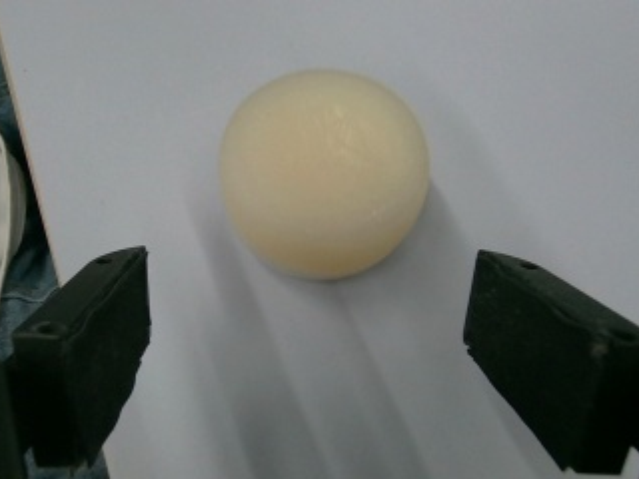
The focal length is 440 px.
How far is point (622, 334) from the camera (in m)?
0.063
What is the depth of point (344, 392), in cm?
13.4
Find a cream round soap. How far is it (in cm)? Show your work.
Pixel: (326, 168)
Opposite edges: (220, 174), (428, 174)
Apparent span = 428 − 220 = 208 px
Actual span ≈ 6.2 cm
Depth = focal length × actual span ÷ apparent span = 440 × 6.2 ÷ 208 = 13.1 cm
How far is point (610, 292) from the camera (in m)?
0.138
